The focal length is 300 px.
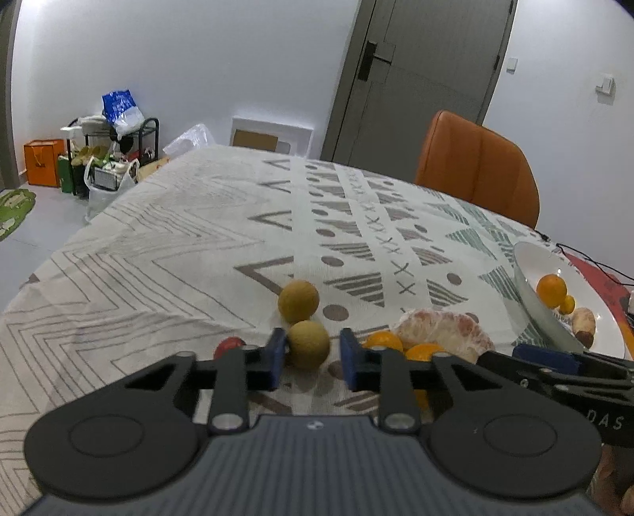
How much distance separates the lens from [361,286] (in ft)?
0.736

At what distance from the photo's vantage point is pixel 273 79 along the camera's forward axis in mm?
1338

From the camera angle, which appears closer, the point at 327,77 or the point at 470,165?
the point at 470,165

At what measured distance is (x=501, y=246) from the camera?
0.364m

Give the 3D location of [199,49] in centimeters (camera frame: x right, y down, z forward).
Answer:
(-62.5, -117.7, 119.6)

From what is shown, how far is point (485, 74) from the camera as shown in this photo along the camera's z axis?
1.243 meters

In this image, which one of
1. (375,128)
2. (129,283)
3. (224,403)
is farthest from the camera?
(375,128)

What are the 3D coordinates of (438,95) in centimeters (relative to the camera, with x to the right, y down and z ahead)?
(70.4, -95.8, 136.2)

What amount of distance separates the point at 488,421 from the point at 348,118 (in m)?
1.660

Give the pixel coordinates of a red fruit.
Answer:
[229,345]

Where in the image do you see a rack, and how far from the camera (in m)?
(153, 137), 1.459 m

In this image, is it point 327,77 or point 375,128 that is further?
point 375,128

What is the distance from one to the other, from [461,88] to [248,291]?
5.813ft

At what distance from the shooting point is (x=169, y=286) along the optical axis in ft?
0.593

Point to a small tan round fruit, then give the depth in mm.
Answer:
[308, 344], 143 mm

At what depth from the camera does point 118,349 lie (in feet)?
0.442

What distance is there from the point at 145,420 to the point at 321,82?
165.0 centimetres

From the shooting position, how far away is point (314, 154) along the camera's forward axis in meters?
1.597

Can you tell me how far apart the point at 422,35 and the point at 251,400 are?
5.815 ft

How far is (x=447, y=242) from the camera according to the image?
330 millimetres

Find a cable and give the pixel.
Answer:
(594, 262)
